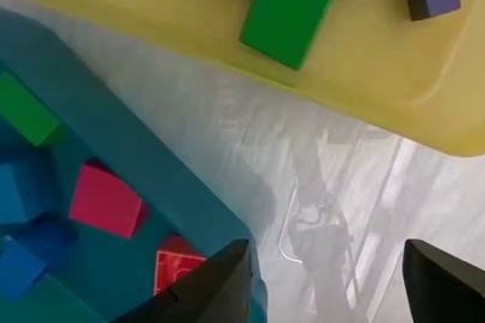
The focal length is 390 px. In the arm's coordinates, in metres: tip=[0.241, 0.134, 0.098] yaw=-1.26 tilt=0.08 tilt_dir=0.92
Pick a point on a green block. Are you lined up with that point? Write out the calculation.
Green block: pixel (287, 16)
Going straight down, the gripper lands at: (317, 176)
Offset right in the picture ≈ -0.015 m
Offset up in the picture ≈ 0.076 m
Picture right, in the arm's axes = (cos(yaw), sin(yaw)) = (cos(-1.26), sin(-1.26)) = (0.306, -0.952)
Picture up, in the arm's axes = (-sin(yaw), cos(yaw)) = (0.952, 0.306)
Move = offset right × picture right + offset up × picture up = -0.015 × (0.306, -0.952) + 0.076 × (0.952, 0.306) = (0.068, 0.038) m
New position = tip + move = (0.241, 0.134) + (0.068, 0.038) = (0.309, 0.172) m
Distance to move = √(0.068² + 0.038²) = 0.078 m
Lined up (within 0.02 m)? 0.078 ≥ 0.02, so no
